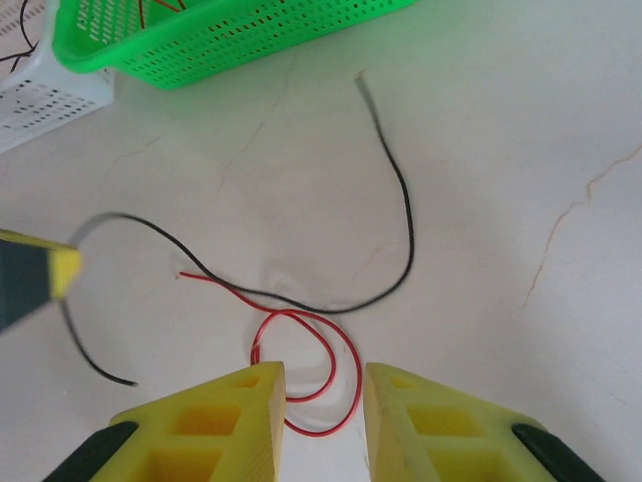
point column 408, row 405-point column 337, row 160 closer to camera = point column 408, row 405
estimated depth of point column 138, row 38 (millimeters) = 307
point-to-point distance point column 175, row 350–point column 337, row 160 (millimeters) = 217
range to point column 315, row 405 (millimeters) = 283
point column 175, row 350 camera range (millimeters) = 345
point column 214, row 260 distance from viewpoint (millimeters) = 350
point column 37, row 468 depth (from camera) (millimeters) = 380
